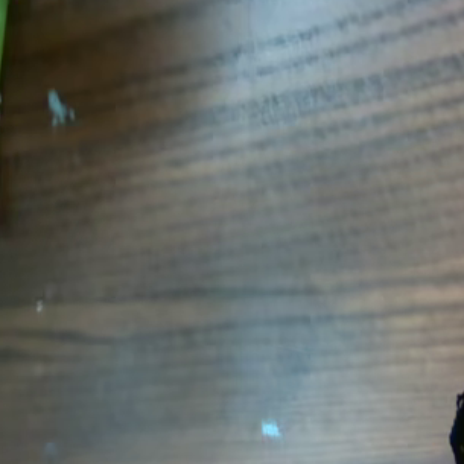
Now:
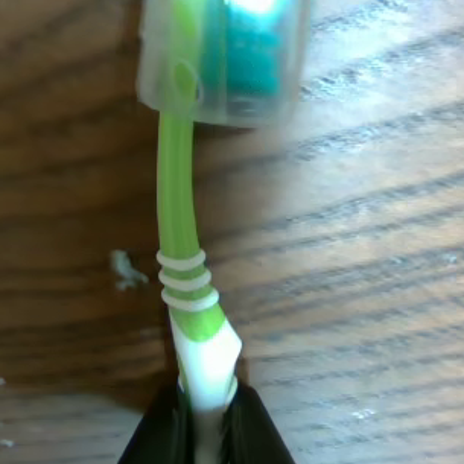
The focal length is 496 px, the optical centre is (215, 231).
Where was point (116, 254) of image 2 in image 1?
[51, 93]
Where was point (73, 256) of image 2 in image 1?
[13, 97]
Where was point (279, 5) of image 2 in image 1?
out of view
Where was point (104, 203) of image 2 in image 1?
[35, 51]
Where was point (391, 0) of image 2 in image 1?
out of view
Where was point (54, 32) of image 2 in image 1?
out of view
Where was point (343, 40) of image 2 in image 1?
out of view
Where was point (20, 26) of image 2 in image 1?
out of view
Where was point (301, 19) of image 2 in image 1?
out of view
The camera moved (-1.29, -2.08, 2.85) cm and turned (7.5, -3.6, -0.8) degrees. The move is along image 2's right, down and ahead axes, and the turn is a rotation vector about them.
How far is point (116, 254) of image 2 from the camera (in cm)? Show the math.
In image 1: (51, 93)
Lens distortion: small
Corrected for the turn = (51, 93) rotated by (-7.5, 3.6, 0.8) degrees = (90, 161)
Disparity in y = 161 - 254 = -93 px
Pixels from centre = 161 - 231 = -70 px
Depth = (focal length · move down - pixels from centre · move ahead) / disparity = (496 · (-2.08) - (-70) · 2.85) / (-93) = (-1031.68 - (-199.5)) / (-93) = -832.18 / (-93) = 8.9 cm
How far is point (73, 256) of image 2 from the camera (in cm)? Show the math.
In image 1: (13, 97)
Lens distortion: small
Corrected for the turn = (13, 97) rotated by (-7.5, 3.6, 0.8) degrees = (55, 164)
Disparity in y = 164 - 256 = -92 px
Pixels from centre = 164 - 231 = -67 px
Depth = (focal length · move down - pixels from centre · move ahead) / disparity = (496 · (-2.08) - (-67) · 2.85) / (-92) = (-1031.68 - (-190.95)) / (-92) = -840.73 / (-92) = 9.1 cm
